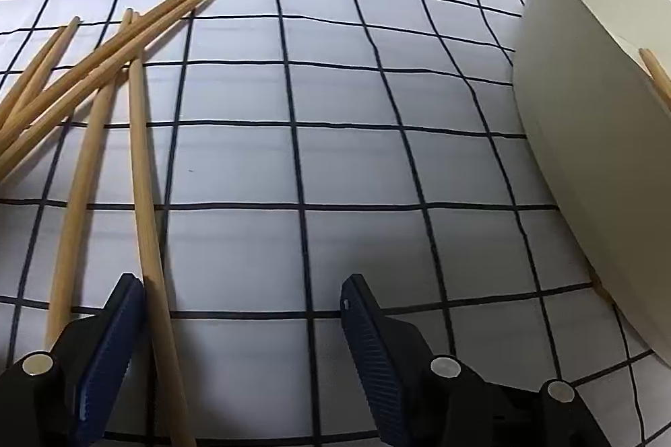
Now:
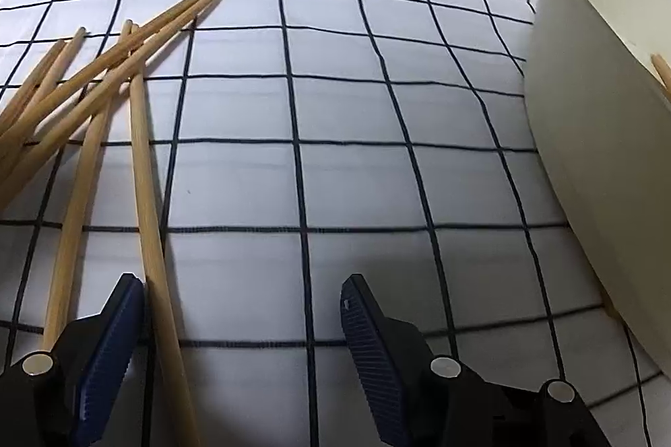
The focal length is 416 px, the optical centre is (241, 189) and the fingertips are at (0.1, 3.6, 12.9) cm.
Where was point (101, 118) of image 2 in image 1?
[104, 102]
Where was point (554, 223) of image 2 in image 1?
[542, 204]
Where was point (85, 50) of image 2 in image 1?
[85, 37]
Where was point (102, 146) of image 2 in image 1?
[105, 128]
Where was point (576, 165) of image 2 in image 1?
[565, 151]
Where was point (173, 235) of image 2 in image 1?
[173, 212]
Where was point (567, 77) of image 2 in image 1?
[553, 65]
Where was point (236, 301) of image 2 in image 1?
[235, 276]
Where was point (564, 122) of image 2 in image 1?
[554, 110]
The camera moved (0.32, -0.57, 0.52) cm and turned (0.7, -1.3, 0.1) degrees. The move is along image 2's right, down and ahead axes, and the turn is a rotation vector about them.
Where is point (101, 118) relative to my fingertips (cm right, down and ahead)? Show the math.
In image 1: (104, 102)
Lens distortion: too large to triangulate
Estimated depth ≈ 16.7 cm
Right of the camera ≈ -5.9 cm
Down from the camera ≈ -3.0 cm
Offset = (right, down, depth) - fingertips = (-5.9, -3.0, 16.7) - (0.1, 3.6, 12.9) = (-6.0, -6.6, 3.8) cm
Between the fingers? no
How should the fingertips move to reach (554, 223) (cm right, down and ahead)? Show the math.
In image 1: (542, 204)
Lens distortion: too large to triangulate
Estimated depth ≈ 14.0 cm
Right of the camera ≈ 13.3 cm
Down from the camera ≈ 1.4 cm
Offset = (right, down, depth) - fingertips = (13.3, 1.4, 14.0) - (0.1, 3.6, 12.9) = (13.2, -2.2, 1.1) cm
Between the fingers? no
